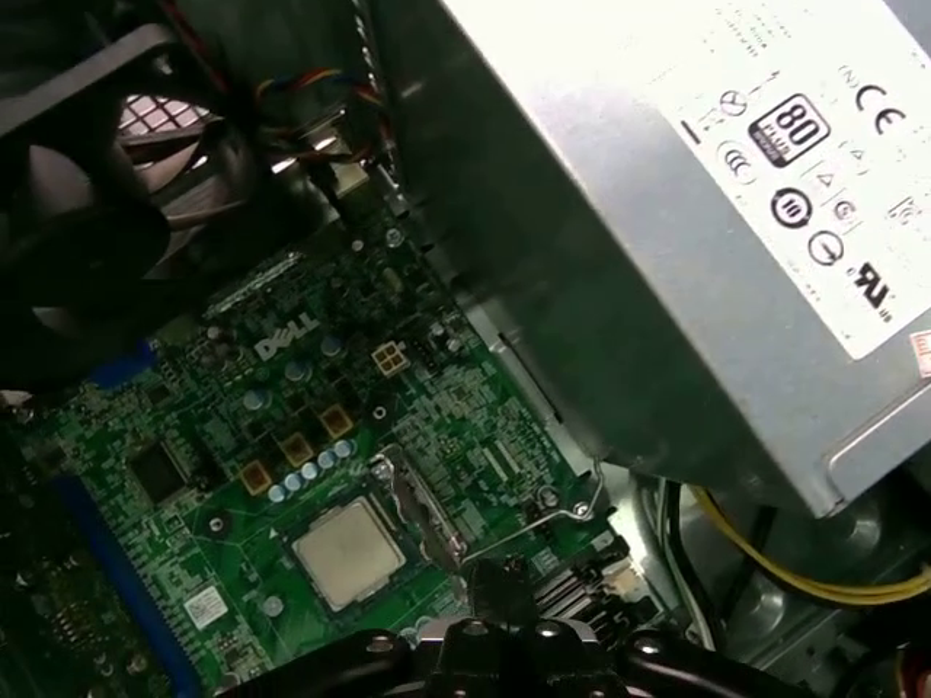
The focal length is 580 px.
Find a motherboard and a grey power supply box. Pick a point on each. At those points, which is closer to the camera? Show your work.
Motherboard: pixel (285, 479), depth ≈ 21.4 cm
Grey power supply box: pixel (677, 189), depth ≈ 9.1 cm
Comparison: 9.1 < 21.4
Answer: grey power supply box
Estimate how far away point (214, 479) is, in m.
0.22
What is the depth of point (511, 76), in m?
0.09
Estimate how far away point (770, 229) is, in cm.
9.0
